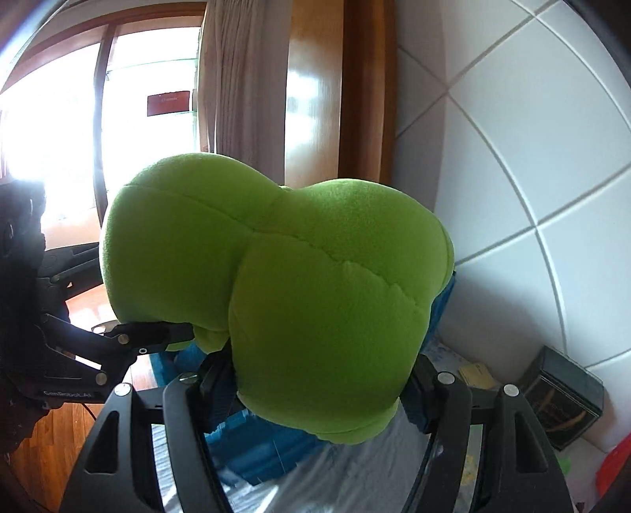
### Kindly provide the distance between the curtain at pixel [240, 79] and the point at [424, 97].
About 109 centimeters.

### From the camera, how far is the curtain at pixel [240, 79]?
About 104 centimeters.

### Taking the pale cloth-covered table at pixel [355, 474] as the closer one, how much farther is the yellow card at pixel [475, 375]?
About 19 centimeters.

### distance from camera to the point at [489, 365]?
About 55 centimeters.

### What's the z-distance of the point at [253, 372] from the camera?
About 9 centimeters.

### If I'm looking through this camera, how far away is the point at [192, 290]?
About 9 centimeters.

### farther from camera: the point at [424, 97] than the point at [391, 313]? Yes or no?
Yes.

